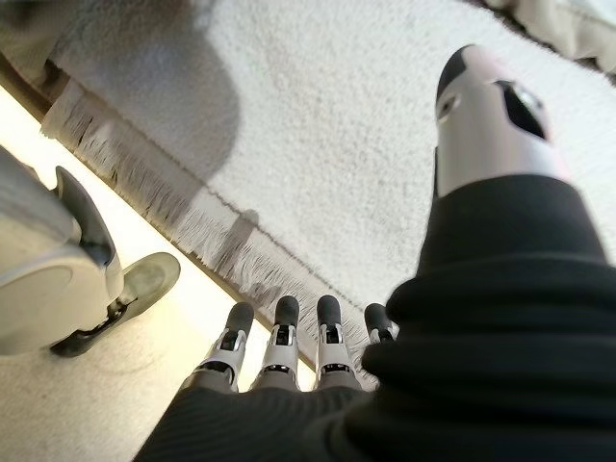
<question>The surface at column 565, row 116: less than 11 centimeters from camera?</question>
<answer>No</answer>
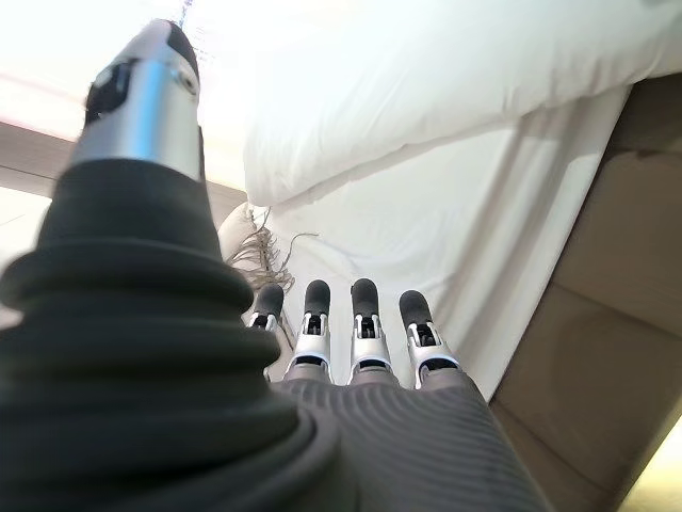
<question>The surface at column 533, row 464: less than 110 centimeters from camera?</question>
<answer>Yes</answer>
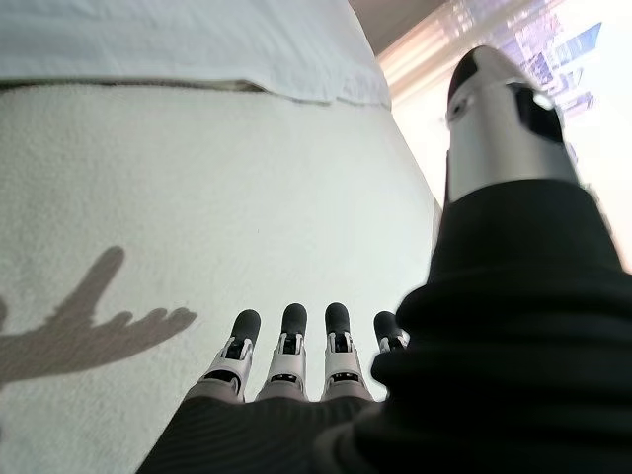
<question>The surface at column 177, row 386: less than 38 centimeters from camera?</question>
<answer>Yes</answer>
